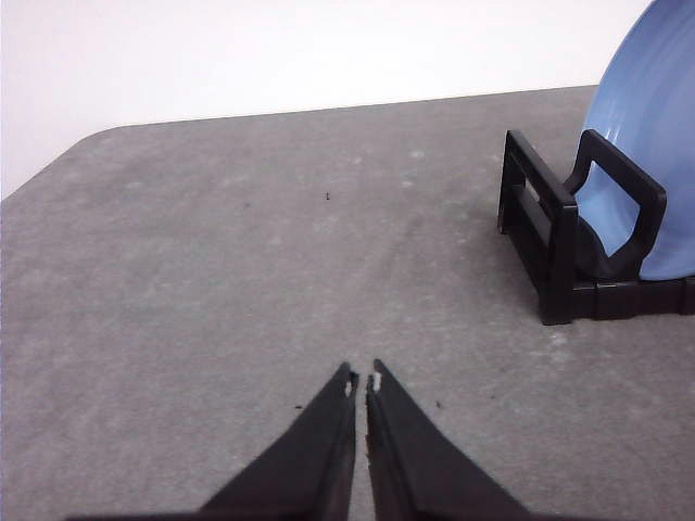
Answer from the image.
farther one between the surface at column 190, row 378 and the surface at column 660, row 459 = surface at column 190, row 378
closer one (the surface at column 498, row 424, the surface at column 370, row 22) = surface at column 498, row 424
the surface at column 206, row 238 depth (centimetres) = 42.0
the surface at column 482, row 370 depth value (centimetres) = 27.1
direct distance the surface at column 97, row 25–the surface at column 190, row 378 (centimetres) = 57.4
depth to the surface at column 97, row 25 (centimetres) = 64.4
